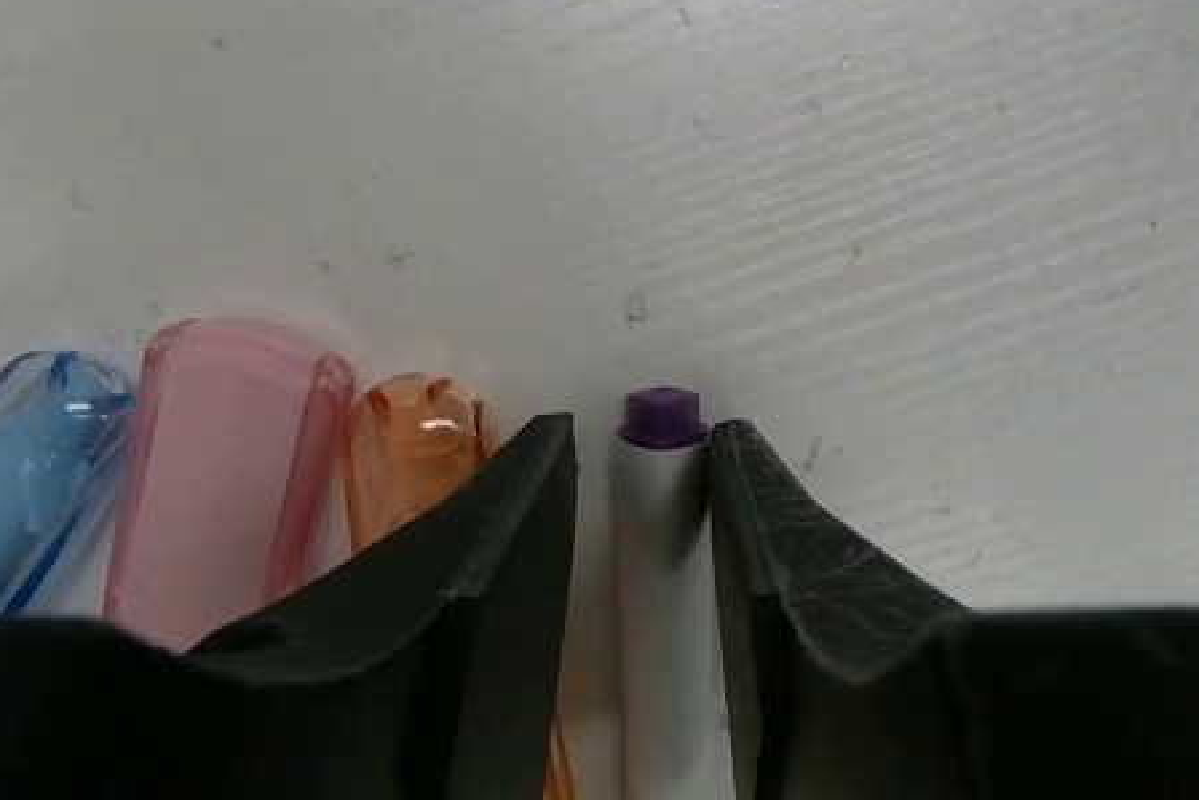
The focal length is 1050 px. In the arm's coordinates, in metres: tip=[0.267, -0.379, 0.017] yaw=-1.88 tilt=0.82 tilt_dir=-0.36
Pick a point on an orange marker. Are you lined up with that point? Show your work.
Orange marker: at (418, 442)
Going straight down, the gripper lands at: (638, 436)
Gap right in the image: about -0.031 m
Gap up in the image: about 0.001 m
Image right, in the arm's axes = (cos(yaw), sin(yaw)) = (cos(-1.88), sin(-1.88)) = (-0.304, -0.953)
Image up, in the arm's axes = (-sin(yaw), cos(yaw)) = (0.953, -0.304)
Move = gap right * image right + gap up * image up = -0.031 * (-0.304, -0.953) + 0.001 * (0.953, -0.304) = (0.010, 0.029) m
Target = tip + move = (0.267, -0.379) + (0.010, 0.029) = (0.277, -0.350) m
Length of the move = sqrt(0.010^2 + 0.029^2) = 0.031 m
Lined up (within 0.02 m)? 0.031 >= 0.02, so no
